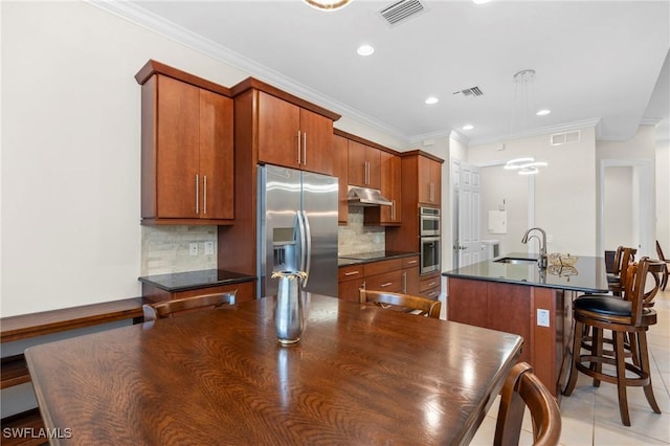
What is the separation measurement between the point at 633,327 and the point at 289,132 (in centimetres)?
302

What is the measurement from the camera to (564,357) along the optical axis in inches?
106

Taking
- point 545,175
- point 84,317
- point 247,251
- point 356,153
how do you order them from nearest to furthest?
point 84,317, point 247,251, point 356,153, point 545,175

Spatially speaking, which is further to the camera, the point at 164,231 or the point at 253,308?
the point at 164,231

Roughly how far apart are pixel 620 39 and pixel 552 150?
2771 millimetres

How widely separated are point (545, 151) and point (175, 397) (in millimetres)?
6328

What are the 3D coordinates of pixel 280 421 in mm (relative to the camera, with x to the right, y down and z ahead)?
(-119, 428, 690)

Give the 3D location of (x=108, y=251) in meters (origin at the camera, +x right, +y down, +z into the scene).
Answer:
(-1.69, 0.22, 2.39)

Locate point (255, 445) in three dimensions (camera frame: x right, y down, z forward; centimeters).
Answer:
(-15, 43, 61)

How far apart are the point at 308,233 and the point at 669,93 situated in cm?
545

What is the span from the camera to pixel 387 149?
16.1ft

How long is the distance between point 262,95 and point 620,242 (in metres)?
8.56

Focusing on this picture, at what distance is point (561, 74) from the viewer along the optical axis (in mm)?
3525

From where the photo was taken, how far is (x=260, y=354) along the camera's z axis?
1.05 m

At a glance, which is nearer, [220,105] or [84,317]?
[84,317]

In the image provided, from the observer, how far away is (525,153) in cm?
565

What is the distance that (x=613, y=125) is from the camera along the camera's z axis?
17.1 feet

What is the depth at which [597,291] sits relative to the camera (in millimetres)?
1984

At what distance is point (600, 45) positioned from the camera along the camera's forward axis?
2955 millimetres

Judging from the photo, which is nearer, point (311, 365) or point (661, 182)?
point (311, 365)

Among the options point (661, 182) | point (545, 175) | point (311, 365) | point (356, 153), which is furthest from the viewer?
point (661, 182)

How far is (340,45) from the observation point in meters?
2.98

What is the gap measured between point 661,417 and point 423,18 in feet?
11.1
